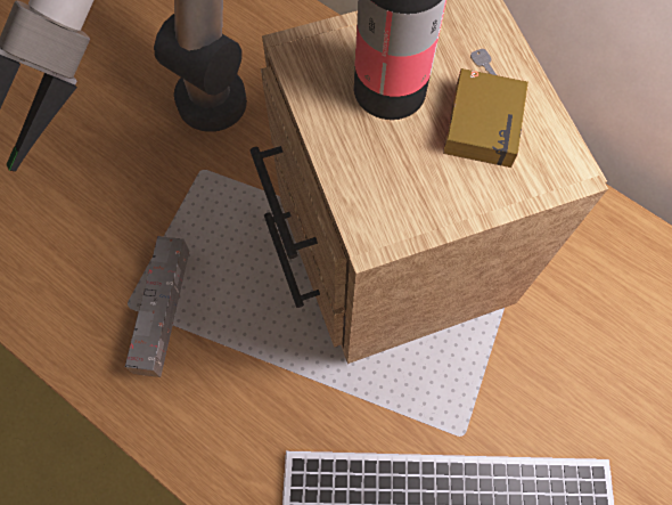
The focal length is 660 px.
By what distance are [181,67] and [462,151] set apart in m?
0.500

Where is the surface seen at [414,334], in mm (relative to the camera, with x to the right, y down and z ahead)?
(109, 114, 918)

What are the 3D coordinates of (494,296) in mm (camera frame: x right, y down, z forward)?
(215, 60, 888)

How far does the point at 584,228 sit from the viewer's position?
3.359 ft

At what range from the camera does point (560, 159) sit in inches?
26.00

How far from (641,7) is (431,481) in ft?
2.204

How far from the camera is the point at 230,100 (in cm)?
106.9

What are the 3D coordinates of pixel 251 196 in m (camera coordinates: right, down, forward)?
(-0.131, -0.087, 1.040)

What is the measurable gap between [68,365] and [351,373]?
1.288 ft

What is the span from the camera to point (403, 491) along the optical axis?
2.809ft

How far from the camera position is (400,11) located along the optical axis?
1.761ft

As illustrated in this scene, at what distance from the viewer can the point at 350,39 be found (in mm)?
716

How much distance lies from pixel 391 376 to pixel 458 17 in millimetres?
482

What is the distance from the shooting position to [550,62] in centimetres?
101.5

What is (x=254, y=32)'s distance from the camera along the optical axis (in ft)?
3.829

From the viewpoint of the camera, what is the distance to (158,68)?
1.135 m
